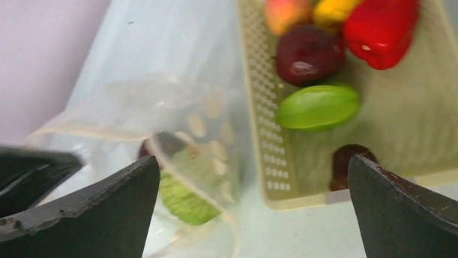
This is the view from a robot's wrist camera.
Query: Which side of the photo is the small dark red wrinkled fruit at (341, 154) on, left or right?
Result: right
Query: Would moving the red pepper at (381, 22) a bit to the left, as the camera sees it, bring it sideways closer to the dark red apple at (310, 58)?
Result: yes
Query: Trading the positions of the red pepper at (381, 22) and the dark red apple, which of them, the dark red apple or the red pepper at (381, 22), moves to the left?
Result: the red pepper
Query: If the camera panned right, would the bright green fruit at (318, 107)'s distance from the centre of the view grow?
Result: no
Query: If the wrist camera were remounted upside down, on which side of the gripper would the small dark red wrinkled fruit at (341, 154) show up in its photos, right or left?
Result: left
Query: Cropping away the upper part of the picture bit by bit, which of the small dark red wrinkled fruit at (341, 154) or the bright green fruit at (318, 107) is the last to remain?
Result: the small dark red wrinkled fruit
